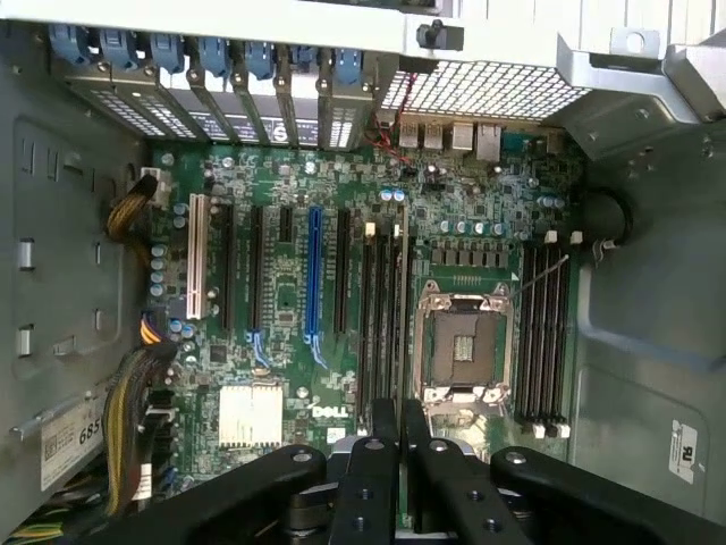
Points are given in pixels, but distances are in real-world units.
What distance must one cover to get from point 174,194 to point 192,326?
94 millimetres

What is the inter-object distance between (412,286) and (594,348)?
5.66 inches

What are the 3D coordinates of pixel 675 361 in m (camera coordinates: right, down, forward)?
(0.180, 0.048, 0.253)

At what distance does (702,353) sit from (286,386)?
0.258 metres

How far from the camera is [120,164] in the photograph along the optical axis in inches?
11.06

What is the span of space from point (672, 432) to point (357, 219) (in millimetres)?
237

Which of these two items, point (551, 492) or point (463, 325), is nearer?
point (551, 492)

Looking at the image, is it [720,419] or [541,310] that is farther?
[541,310]

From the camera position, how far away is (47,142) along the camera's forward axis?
20.4 cm

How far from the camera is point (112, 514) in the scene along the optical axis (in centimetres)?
24.8

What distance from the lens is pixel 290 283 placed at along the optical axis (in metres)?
0.327

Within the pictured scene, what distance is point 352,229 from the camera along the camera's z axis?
0.330 m

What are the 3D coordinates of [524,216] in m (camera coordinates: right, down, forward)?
(0.125, -0.047, 0.343)

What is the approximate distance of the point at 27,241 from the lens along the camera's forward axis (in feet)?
0.632

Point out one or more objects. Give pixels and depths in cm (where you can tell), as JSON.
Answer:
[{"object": "motherboard", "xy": [285, 340], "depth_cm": 32.8}, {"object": "empty processor socket", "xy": [458, 346], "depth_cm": 34.0}, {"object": "ram", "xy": [404, 308]}]

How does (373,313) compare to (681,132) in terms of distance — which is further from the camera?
(373,313)

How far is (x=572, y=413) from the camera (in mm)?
350

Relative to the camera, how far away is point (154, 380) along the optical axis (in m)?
0.302
